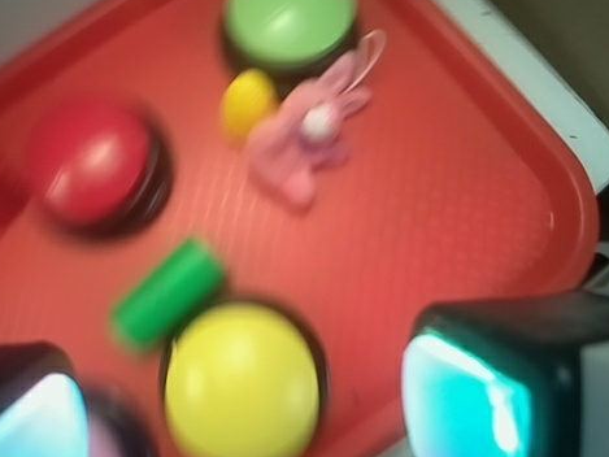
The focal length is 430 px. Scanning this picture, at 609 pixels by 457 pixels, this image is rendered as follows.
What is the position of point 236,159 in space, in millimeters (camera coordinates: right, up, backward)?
(-40, 41, -252)

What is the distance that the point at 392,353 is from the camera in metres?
0.236

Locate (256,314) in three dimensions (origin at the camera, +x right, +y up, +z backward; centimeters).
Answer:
(-2.3, -4.1, -20.5)

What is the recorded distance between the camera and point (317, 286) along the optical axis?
240mm

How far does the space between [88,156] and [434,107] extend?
20.3 centimetres

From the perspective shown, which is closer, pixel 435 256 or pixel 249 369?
pixel 249 369

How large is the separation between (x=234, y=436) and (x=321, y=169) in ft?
0.490

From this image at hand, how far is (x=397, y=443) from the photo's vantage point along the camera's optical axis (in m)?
0.220

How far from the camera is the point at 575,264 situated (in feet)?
0.786

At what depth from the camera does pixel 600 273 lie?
0.818 ft

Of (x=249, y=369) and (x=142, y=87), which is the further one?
(x=142, y=87)

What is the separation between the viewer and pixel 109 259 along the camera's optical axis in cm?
23.4

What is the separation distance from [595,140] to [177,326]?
27.9 centimetres

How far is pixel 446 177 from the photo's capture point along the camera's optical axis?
10.19 inches

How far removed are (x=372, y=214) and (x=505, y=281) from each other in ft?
0.269

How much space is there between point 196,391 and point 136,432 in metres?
0.048

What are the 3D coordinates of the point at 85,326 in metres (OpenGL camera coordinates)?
(-0.122, -0.055, -0.226)

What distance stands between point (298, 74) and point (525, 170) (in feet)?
0.478

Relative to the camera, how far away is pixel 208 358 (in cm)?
19.6

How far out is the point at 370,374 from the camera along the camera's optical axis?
9.15 inches

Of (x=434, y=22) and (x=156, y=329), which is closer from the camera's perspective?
(x=156, y=329)
